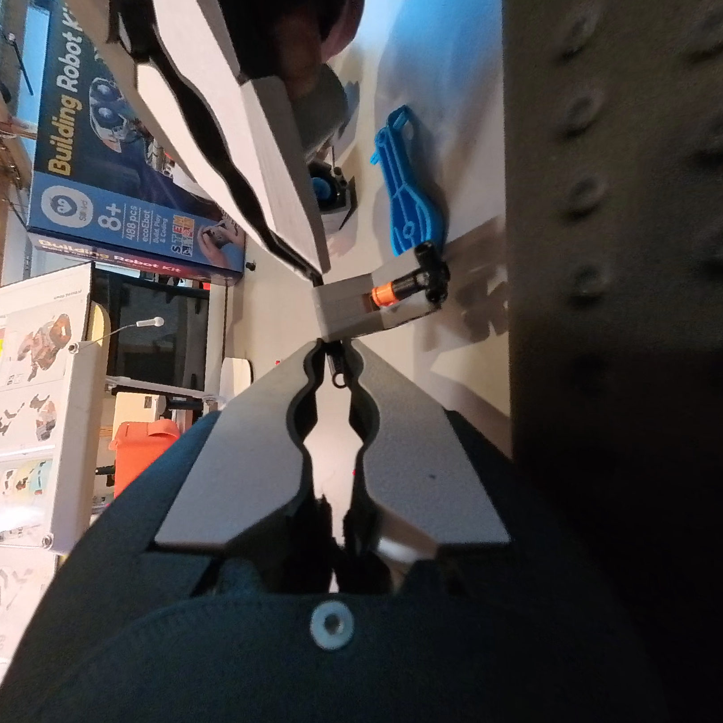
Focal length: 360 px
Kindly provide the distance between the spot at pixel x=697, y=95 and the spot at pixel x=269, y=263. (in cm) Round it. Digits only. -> 35
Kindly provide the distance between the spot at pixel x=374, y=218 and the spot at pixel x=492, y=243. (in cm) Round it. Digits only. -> 9
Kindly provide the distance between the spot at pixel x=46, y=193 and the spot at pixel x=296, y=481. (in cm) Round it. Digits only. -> 47
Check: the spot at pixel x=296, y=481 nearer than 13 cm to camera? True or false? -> True
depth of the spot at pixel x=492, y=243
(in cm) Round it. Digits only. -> 14
